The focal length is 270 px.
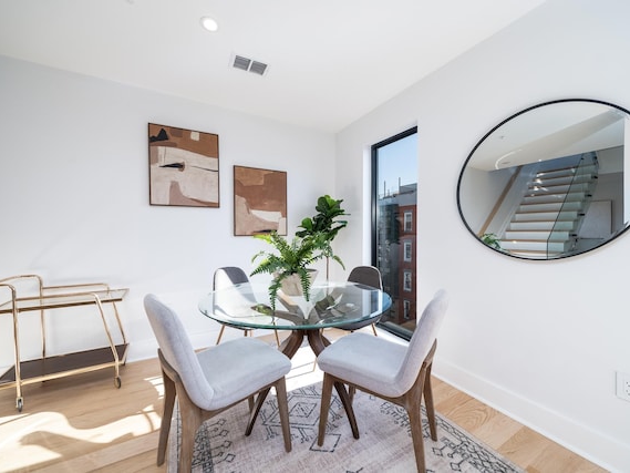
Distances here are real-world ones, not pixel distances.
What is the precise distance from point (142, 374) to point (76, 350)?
2.07 feet

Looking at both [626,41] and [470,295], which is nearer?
[626,41]

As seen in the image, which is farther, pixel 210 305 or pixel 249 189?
pixel 249 189

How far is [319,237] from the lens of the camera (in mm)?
1847

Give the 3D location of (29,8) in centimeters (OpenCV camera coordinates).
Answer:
(-176, -141, 165)

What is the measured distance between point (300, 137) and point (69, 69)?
2190 millimetres

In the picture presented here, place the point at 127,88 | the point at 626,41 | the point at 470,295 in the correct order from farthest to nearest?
the point at 127,88 → the point at 470,295 → the point at 626,41

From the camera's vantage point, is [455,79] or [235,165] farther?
[235,165]

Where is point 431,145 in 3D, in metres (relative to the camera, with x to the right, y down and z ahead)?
(1.00, -0.78, 2.29)

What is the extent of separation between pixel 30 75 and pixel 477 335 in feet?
13.3

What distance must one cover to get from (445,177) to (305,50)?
58.2 inches

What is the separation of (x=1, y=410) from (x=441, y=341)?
10.6 ft

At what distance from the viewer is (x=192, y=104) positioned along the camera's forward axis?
2732mm

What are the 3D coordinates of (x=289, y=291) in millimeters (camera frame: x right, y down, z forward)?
(-176, 384, 1850)

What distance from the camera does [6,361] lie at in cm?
213

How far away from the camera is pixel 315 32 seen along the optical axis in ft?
6.04

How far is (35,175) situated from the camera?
2.19 metres

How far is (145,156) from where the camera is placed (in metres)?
2.54

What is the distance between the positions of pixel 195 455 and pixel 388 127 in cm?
299

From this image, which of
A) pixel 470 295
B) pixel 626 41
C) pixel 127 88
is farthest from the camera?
pixel 127 88

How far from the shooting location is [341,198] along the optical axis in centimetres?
349

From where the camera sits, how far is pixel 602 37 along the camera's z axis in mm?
1387

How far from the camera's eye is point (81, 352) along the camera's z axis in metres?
2.27
